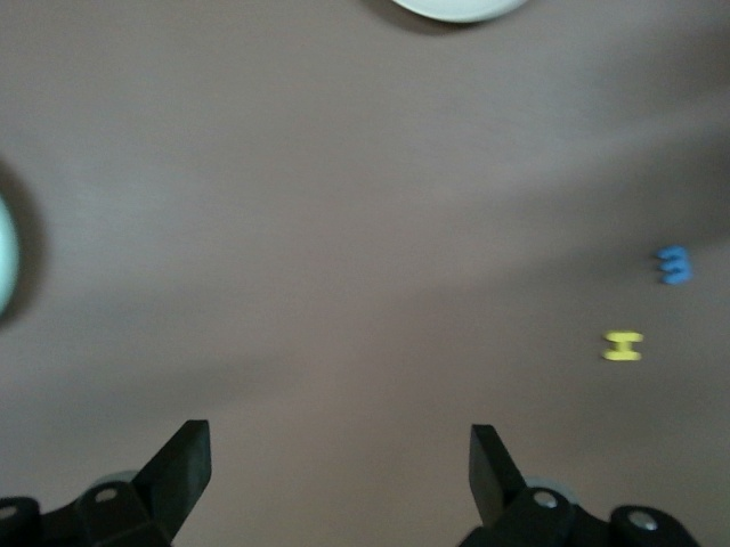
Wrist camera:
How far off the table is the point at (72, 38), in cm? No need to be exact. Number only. 0
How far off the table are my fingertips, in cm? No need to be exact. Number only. 27
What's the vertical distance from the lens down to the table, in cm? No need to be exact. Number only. 43
